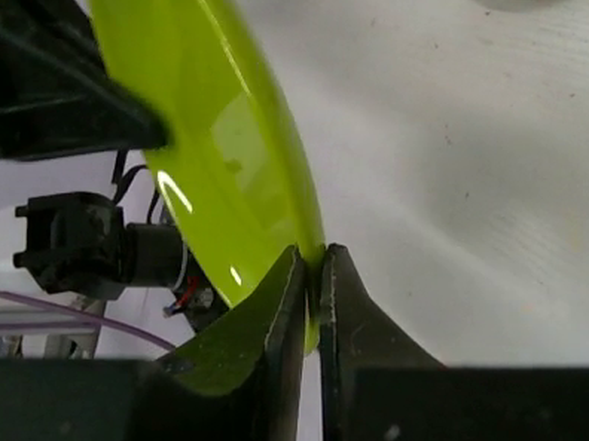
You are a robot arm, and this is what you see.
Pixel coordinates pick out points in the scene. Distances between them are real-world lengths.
| measured distance point [240, 170] to point [555, 348] | 15.1 centimetres |
| which nearer point [51, 238] or point [103, 305] | Point [51, 238] |
| dist point [170, 112] to point [110, 132] | 3.2 centimetres |
| camera range gap point [110, 132] over point [240, 170] | 4.1 centimetres |
